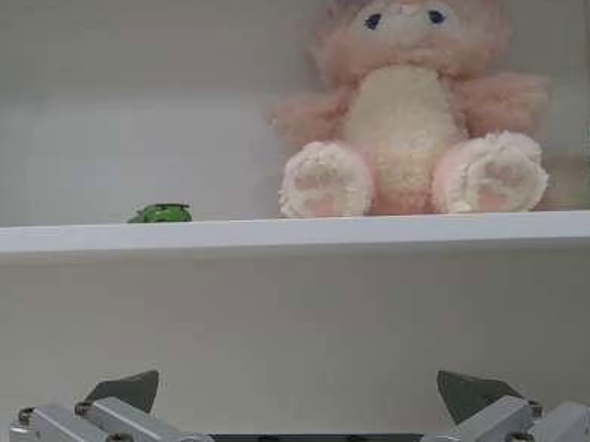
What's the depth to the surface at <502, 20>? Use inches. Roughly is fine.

24 inches

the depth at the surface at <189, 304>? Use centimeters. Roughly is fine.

64 centimeters

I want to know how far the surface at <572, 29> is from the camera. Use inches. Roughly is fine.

27 inches

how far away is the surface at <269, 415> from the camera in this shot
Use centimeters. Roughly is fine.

63 centimeters

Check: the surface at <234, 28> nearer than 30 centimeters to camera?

no

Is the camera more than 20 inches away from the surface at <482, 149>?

no

